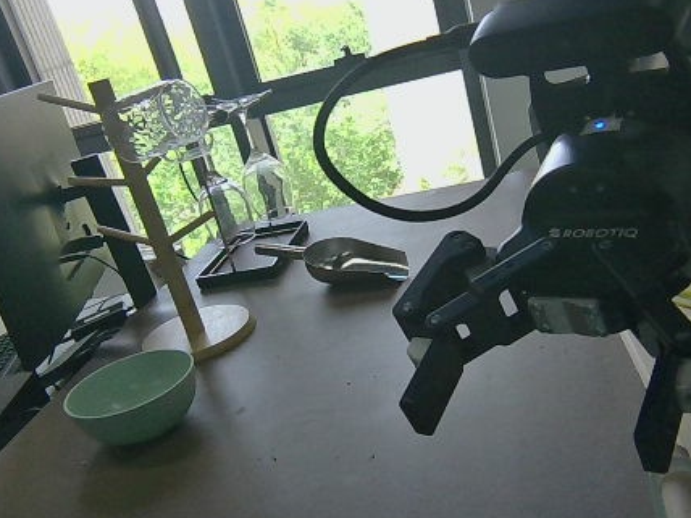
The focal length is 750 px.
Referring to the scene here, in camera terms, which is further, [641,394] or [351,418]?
[351,418]

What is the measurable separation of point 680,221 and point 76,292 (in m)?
0.99

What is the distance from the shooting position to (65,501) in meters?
0.70

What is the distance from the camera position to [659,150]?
29.8 cm

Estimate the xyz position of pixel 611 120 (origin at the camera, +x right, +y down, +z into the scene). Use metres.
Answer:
(0.112, -0.058, 0.314)

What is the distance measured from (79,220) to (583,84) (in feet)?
3.37

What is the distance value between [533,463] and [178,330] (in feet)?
1.86

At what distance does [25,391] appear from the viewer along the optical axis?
108.1 cm

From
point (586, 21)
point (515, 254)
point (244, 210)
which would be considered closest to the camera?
point (586, 21)

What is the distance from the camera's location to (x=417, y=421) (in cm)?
31.5

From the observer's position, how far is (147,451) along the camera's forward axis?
2.439 ft

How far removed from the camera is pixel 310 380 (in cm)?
78.9

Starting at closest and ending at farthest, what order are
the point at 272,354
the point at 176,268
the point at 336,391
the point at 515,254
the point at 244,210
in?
the point at 515,254 → the point at 336,391 → the point at 272,354 → the point at 176,268 → the point at 244,210

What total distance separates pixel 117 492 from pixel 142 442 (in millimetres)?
78

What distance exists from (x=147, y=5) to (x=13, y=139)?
0.40 metres

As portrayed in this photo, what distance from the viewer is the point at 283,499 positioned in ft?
2.01

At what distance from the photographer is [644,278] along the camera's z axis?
10.73 inches

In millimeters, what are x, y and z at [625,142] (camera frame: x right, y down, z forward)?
(113, -47, 301)

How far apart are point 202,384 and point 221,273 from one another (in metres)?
0.31

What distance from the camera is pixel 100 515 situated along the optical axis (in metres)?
0.66

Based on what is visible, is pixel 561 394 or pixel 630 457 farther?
pixel 561 394

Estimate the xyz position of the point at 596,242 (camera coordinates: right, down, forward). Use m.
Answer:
(0.099, -0.006, 0.292)

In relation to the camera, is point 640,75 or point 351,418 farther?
point 351,418
